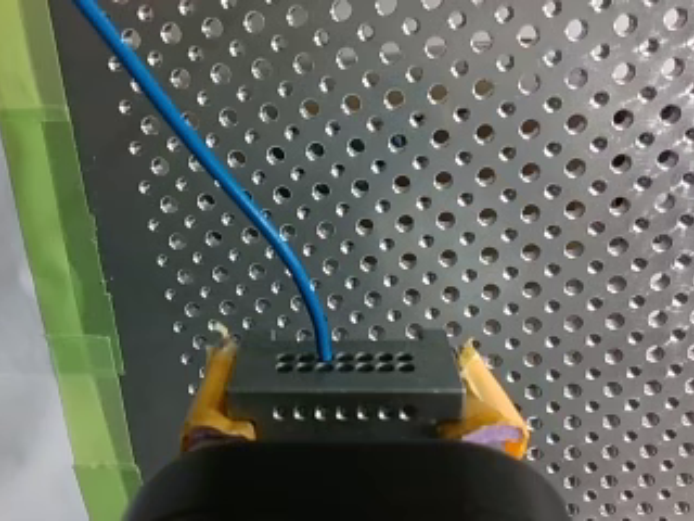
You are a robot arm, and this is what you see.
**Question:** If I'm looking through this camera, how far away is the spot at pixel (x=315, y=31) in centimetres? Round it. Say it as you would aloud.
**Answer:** thirty centimetres

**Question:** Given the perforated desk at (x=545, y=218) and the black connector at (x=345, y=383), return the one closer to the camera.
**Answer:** the black connector

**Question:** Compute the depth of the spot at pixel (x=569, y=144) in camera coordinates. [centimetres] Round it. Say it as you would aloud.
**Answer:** thirty centimetres

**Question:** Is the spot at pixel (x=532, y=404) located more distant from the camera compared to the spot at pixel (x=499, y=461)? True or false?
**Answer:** true

